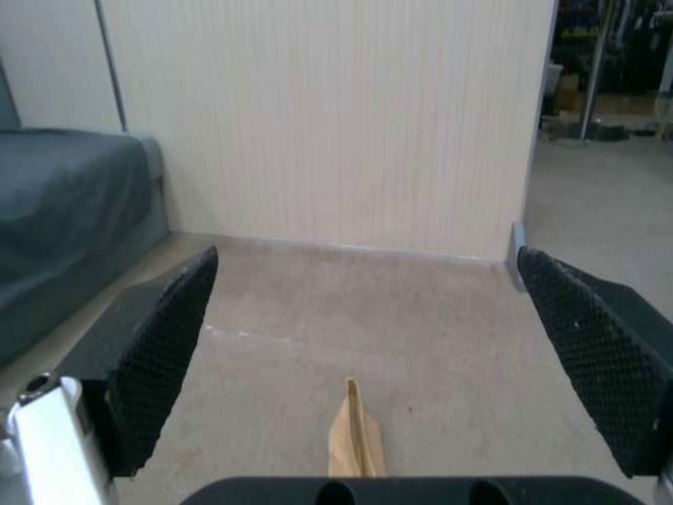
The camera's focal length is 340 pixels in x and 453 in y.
| est. distance the tan paper bag near (355, 438) to the spot at pixel (535, 421) | 35.7 cm |
| est. distance the spot at pixel (545, 274) to the spot at pixel (436, 247) | 108.2 cm |
| est. distance the spot at pixel (411, 278) to the spot at pixel (57, 262) | 95.3 cm |
| est. distance the spot at pixel (413, 158) to the spot at pixel (19, 57) | 138.3 cm |
| the tan paper bag near (355, 438) depth | 60.3 cm |
| depth at the spot at pixel (545, 274) | 10.5 cm |
| distance from camera to the spot at pixel (436, 247) | 115.2 cm |
| camera distance the spot at pixel (411, 278) minus the spot at pixel (57, 262) | 22.3 cm |
